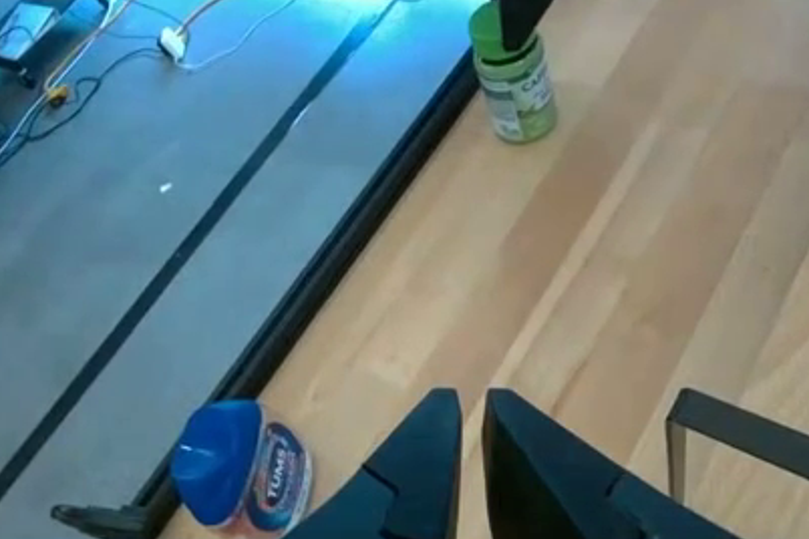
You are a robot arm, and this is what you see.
To line up with the green-capped bottle at pixel (518, 87), the gripper should sidestep right.
Horizontally, the blue-capped bottle at pixel (244, 473) falls on this side of the gripper in the photo: left
In image terms, the vertical direction the green-capped bottle at pixel (518, 87) must move to reach the blue-capped bottle at pixel (244, 473) is down.
